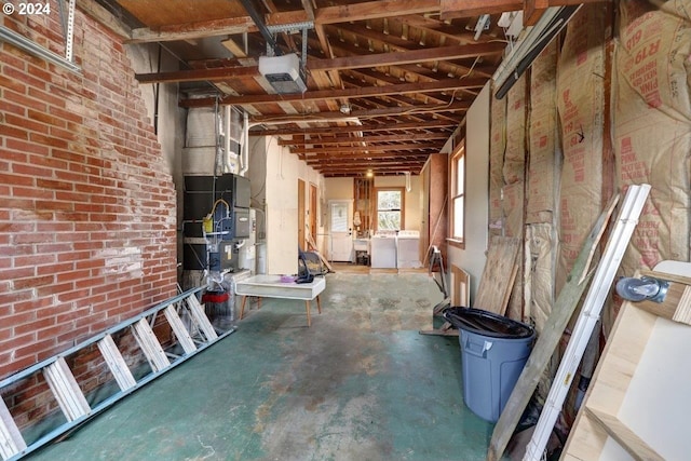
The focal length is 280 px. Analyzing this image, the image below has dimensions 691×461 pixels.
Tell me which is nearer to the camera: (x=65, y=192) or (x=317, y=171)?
(x=65, y=192)

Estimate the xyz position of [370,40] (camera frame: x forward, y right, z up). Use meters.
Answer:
(2.70, 0.24, 1.82)

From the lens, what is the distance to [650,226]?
1191mm

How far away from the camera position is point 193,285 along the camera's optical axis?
343cm

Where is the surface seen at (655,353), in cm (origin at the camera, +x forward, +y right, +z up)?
(105, 115, -46)

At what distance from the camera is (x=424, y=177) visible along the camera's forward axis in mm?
7230

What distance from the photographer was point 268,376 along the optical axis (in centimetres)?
237

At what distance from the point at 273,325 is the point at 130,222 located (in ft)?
6.34

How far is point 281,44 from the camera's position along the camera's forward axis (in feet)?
9.14

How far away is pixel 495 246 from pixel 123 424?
10.4 feet

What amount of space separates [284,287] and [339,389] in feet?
5.11

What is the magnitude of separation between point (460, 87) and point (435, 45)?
486 mm

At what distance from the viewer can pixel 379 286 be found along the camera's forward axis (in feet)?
18.1

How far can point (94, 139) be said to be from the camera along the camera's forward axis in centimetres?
211

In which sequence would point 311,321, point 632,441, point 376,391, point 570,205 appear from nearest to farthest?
point 632,441, point 570,205, point 376,391, point 311,321

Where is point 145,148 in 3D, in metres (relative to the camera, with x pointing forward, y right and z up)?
(2.58, -1.84, 0.75)

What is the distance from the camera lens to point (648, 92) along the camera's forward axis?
1176 mm

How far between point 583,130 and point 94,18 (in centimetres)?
339

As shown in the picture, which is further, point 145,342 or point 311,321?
point 311,321

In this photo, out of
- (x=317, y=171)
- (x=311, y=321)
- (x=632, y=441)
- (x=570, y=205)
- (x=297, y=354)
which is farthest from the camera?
(x=317, y=171)

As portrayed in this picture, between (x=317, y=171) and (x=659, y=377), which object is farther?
(x=317, y=171)

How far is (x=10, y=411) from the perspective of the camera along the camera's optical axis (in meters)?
1.65

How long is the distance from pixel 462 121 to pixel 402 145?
167cm
